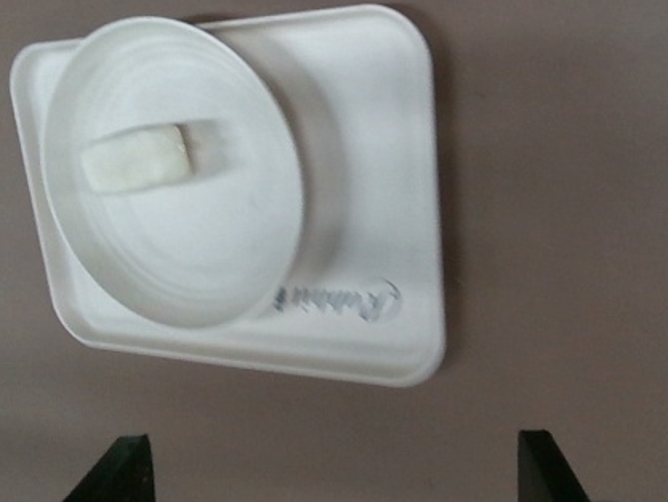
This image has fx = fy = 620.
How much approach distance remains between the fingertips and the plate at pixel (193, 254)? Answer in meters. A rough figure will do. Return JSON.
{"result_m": 0.26}

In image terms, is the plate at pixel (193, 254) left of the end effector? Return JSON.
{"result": true}

